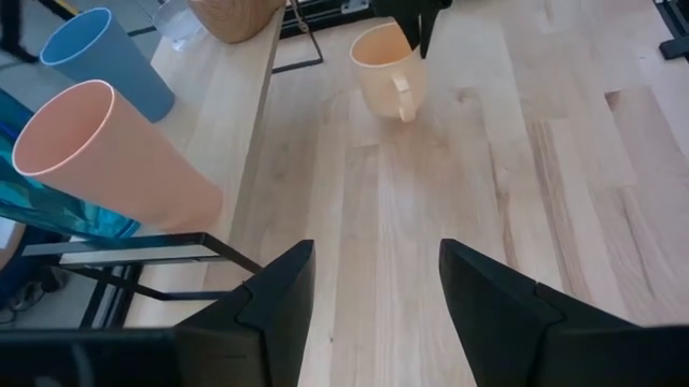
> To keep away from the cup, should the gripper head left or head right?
left
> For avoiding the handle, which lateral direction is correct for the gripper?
left
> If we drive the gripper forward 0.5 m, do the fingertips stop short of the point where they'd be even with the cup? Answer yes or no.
no
